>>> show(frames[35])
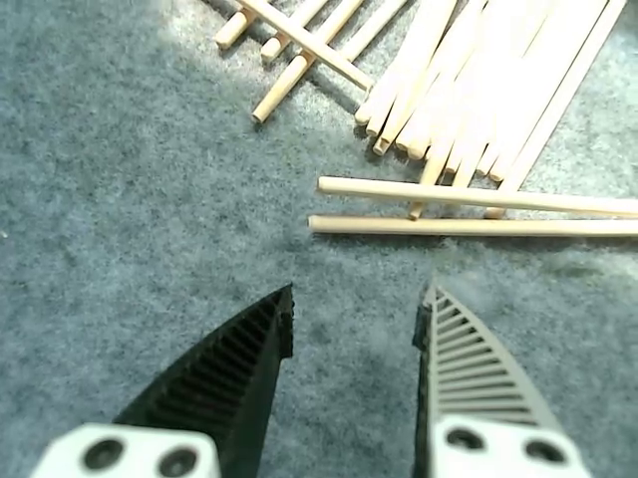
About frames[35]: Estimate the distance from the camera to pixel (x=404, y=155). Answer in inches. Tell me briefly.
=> The distance from the camera to pixel (x=404, y=155) is 7 in.
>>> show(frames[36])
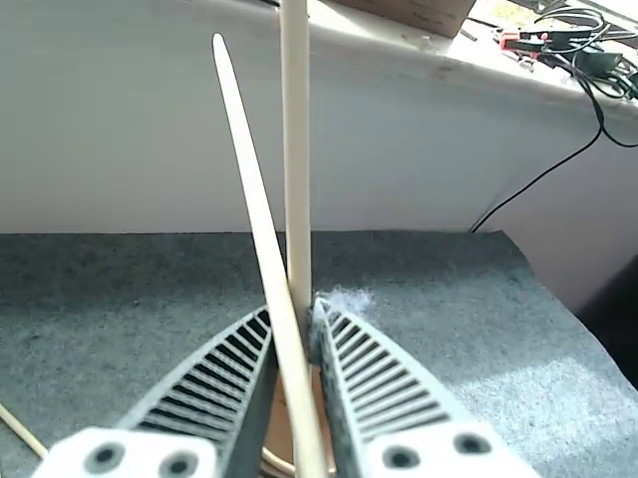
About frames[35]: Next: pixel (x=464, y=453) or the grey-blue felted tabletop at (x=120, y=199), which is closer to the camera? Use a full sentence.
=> Checking pixel (x=464, y=453) against the grey-blue felted tabletop at (x=120, y=199), the one with less depth is pixel (x=464, y=453).
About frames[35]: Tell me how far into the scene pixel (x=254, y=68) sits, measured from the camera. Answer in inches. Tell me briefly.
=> Along the camera's viewing axis, pixel (x=254, y=68) is 8 in out.
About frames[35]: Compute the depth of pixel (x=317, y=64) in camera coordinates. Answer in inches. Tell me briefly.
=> The picture puts pixel (x=317, y=64) at a depth of 8 in.
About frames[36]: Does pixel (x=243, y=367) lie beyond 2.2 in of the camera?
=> Yes
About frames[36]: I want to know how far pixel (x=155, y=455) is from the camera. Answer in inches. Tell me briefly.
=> The camera's distance to pixel (x=155, y=455) comes out to 3 in.
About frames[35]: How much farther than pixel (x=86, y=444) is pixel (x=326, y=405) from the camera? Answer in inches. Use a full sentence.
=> Subtracting the depth of pixel (x=86, y=444) from that of pixel (x=326, y=405) gives 4 in.
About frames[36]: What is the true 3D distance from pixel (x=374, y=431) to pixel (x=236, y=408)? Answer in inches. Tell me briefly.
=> The Euclidean distance from pixel (x=374, y=431) to pixel (x=236, y=408) measures 1 in.
